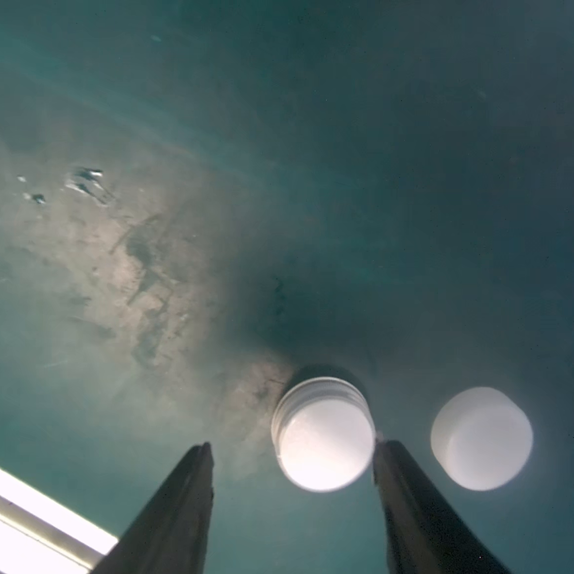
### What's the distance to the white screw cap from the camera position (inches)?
It's roughly 4.8 inches from the lens.

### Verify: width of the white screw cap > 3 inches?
no

